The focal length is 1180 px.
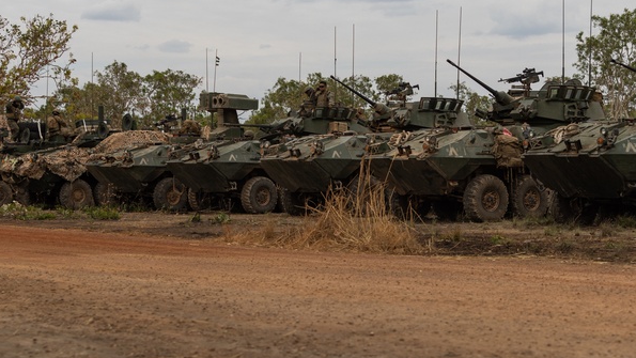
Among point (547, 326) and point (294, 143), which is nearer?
point (547, 326)

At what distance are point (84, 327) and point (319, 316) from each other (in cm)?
159

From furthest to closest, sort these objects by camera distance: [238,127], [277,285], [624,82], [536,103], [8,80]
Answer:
[624,82] → [8,80] → [238,127] → [536,103] → [277,285]

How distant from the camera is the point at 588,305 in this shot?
8652 mm

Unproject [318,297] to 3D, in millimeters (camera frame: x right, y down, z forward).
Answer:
(1, 933, 9292)

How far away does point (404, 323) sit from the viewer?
781 centimetres

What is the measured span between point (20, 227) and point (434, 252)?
1034 centimetres

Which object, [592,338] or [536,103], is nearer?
[592,338]

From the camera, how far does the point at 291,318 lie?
8.13m

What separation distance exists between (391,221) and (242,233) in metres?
2.71

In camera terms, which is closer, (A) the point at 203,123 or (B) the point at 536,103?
(B) the point at 536,103

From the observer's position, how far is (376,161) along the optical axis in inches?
904

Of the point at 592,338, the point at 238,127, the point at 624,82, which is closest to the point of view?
the point at 592,338

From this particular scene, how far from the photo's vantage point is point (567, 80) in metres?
24.2

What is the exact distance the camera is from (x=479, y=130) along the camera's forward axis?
2246 cm

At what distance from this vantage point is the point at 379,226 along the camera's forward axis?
15270 millimetres

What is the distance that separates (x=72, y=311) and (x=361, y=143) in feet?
53.3

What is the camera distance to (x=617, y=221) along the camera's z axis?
1936 centimetres

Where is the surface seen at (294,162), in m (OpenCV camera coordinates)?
(-0.49, -0.34, 24.89)

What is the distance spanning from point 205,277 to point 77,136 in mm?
24476

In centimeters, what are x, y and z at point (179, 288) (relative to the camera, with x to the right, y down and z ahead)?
(-119, 93, 1013)

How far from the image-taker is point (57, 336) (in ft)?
25.3

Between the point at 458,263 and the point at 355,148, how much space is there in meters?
11.7
